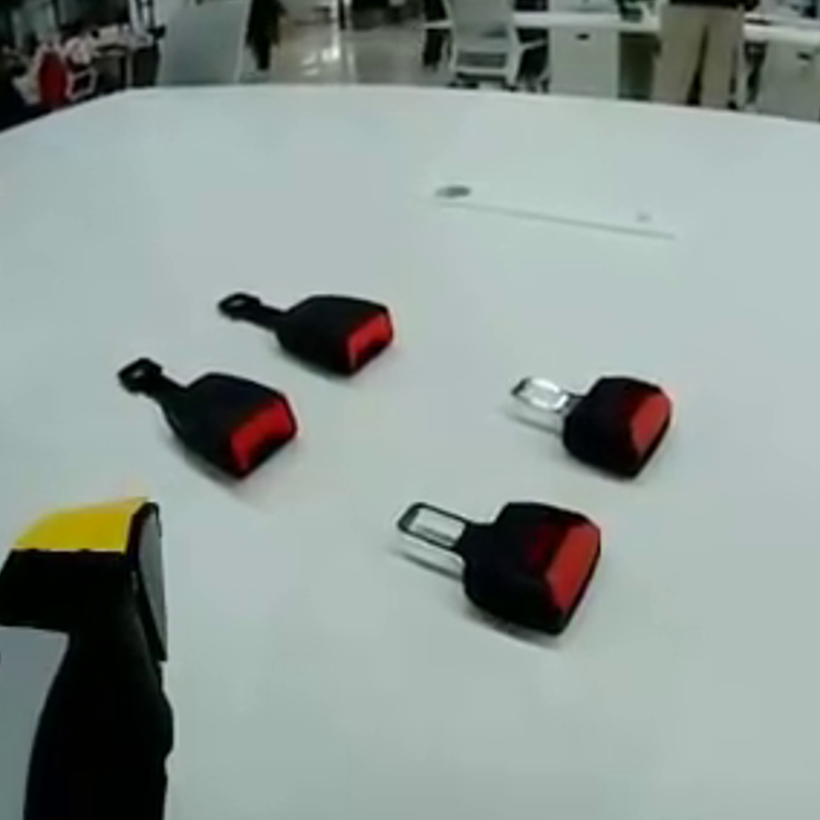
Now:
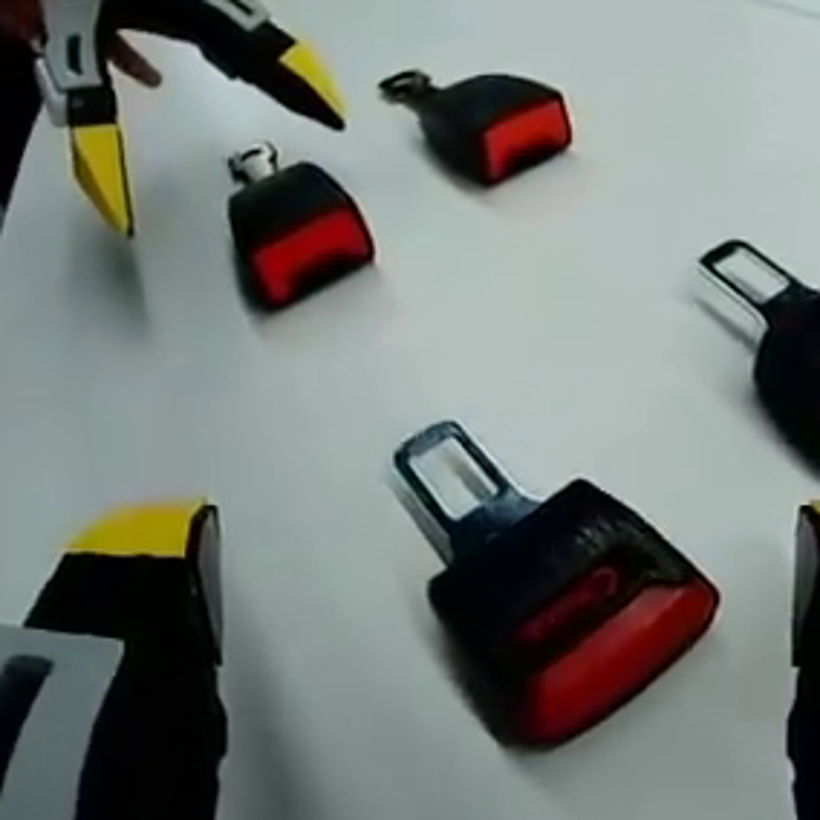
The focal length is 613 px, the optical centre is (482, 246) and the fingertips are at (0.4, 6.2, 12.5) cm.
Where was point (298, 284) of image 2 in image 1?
[253, 457]
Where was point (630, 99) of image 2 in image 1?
[415, 301]
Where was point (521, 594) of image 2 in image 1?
[516, 547]
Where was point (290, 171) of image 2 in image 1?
[208, 379]
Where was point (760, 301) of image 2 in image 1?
[553, 408]
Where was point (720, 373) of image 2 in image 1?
[544, 447]
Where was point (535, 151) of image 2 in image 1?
[373, 347]
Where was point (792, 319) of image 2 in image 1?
[576, 408]
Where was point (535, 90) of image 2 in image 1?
[365, 306]
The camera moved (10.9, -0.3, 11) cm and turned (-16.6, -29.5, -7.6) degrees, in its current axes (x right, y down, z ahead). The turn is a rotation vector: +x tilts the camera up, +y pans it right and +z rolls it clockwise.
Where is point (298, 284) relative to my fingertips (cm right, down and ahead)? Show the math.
Same point in image 1: (253, 457)
Lens distortion: too large to triangulate
Estimated depth ≈ 22.5 cm
Right of the camera ≈ -7.0 cm
Down from the camera ≈ 1.4 cm
Offset = (right, down, depth) - fingertips = (-7.0, 1.4, 22.5) - (0.4, 6.2, 12.5) = (-7.4, -4.8, 10.0) cm
Between the fingers? no
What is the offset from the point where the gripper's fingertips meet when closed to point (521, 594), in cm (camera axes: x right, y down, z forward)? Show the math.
Same point in image 1: (516, 547)
Lens distortion: noticeable, but triangulation still works here
With the camera's turn undone = (516, 547) rotated by (16.6, 29.5, 7.6) degrees = (819, 399)
Disparity in x = 819 - 521 = 298 px
Pixels from centre = 819 - 482 = 337 px
Depth = (focal length * move right - pixels from centre * move ahead) / disparity = (613 * 10.9 - 337 * 11) / 298 = (6681.7 - 3707) / 298 = 2974.7 / 298 = 10.0 cm
Right of the camera ≈ 0.7 cm
Down from the camera ≈ 6.4 cm
Offset = (right, down, depth) - fingertips = (0.7, 6.4, 10.0) - (0.4, 6.2, 12.5) = (0.3, 0.2, -2.5) cm
Between the fingers? maybe
